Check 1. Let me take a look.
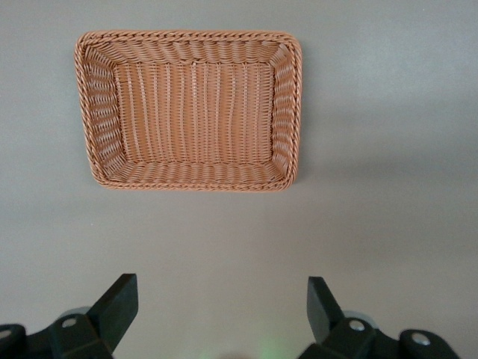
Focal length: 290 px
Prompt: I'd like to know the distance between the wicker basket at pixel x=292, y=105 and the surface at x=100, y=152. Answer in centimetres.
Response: 32.8 cm

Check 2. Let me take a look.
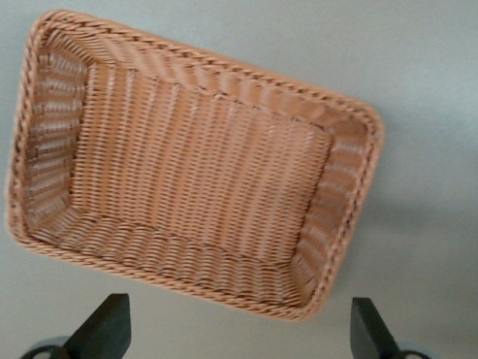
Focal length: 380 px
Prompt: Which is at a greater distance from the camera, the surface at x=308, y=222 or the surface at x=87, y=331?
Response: the surface at x=308, y=222

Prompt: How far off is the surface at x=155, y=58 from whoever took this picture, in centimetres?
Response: 36.6 cm

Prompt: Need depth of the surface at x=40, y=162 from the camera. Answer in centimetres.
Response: 40.3 cm

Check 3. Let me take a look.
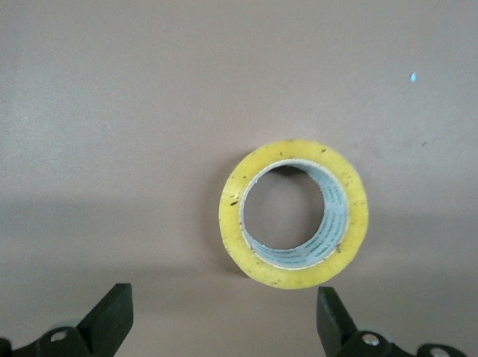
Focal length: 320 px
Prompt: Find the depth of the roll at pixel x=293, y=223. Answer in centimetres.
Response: 27.4 cm

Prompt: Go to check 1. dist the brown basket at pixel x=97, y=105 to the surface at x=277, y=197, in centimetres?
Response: 35.3 cm

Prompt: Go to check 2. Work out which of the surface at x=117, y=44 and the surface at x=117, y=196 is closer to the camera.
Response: the surface at x=117, y=44

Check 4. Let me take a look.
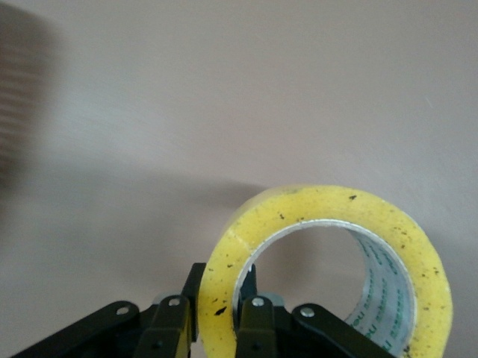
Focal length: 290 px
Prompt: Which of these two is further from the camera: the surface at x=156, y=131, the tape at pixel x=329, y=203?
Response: the surface at x=156, y=131

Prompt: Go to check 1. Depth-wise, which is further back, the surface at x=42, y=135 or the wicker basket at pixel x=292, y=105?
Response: the surface at x=42, y=135

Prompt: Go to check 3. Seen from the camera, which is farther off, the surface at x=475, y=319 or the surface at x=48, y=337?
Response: the surface at x=475, y=319

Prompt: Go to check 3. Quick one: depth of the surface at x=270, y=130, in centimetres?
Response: 27.2 cm

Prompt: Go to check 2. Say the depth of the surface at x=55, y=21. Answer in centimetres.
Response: 34.6 cm

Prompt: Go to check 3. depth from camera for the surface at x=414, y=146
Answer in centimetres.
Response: 27.9 cm

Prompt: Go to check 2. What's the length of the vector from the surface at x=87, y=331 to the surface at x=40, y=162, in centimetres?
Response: 32.6 cm

